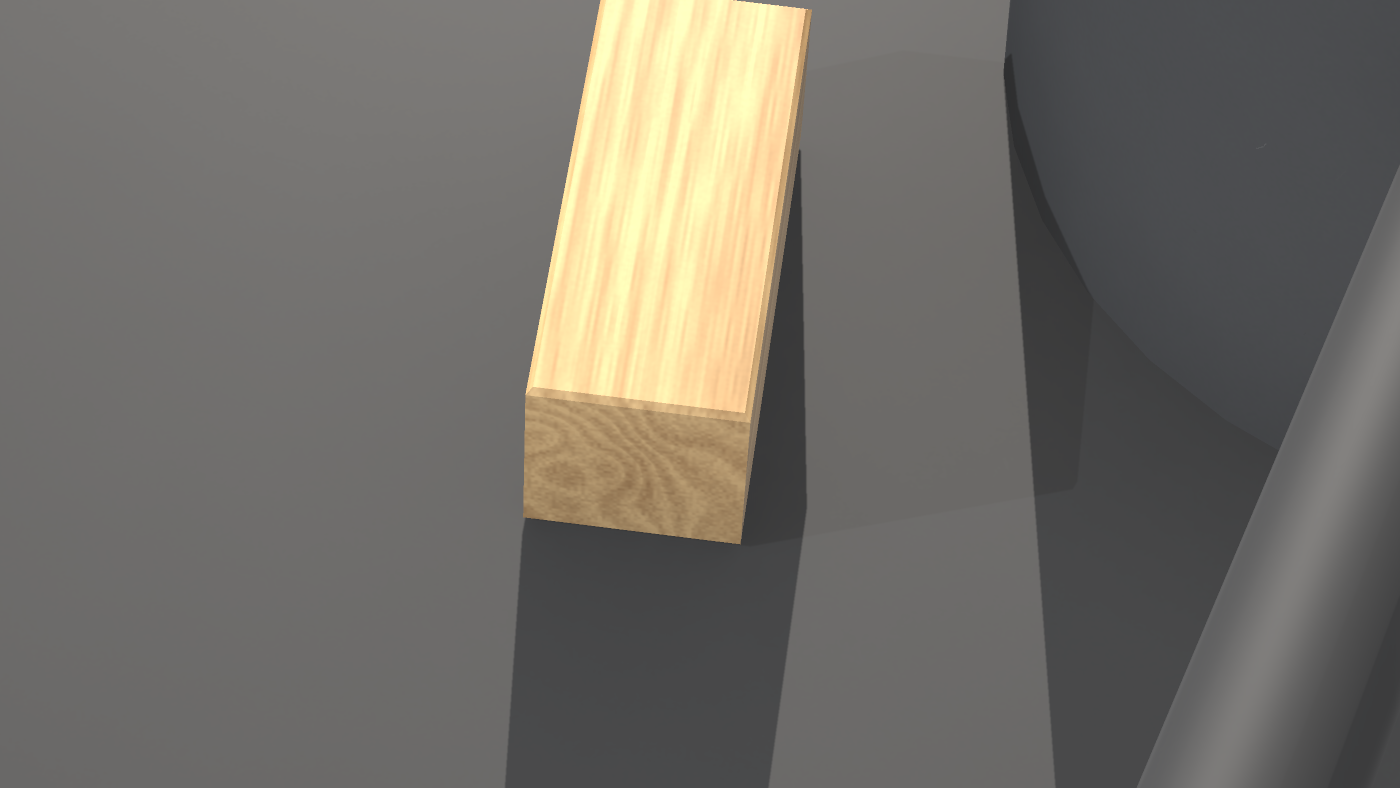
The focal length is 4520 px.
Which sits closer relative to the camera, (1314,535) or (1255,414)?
(1314,535)

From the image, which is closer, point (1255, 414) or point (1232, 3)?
point (1232, 3)

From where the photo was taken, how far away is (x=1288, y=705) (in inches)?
17.77

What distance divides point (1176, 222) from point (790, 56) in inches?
2.35

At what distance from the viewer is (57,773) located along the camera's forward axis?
22.83 inches

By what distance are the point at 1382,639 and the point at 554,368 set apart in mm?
156

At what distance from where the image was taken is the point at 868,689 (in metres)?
0.59

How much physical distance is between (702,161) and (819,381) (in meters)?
0.04

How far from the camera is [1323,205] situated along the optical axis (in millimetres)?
580

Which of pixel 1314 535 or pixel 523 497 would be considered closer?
pixel 1314 535

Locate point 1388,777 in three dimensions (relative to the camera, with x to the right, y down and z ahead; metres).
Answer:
(0.090, 0.050, 0.588)

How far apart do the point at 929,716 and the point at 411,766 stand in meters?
0.07

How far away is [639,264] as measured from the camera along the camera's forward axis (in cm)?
60.0

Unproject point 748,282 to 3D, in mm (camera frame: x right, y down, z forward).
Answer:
(6, -15, 599)

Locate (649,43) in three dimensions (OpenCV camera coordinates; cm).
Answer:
(-0.7, -4.8, 62.5)

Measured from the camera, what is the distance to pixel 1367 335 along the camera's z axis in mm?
499

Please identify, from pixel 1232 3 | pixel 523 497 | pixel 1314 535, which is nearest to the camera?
pixel 1314 535

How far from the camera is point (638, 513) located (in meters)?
0.60

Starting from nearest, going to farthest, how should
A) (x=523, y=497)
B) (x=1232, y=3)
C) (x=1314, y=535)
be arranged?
1. (x=1314, y=535)
2. (x=1232, y=3)
3. (x=523, y=497)

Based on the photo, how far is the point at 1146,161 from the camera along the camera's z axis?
60.5 centimetres

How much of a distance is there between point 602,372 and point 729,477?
2.3 cm

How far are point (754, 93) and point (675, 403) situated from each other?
0.182 ft

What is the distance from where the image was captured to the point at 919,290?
0.64 metres
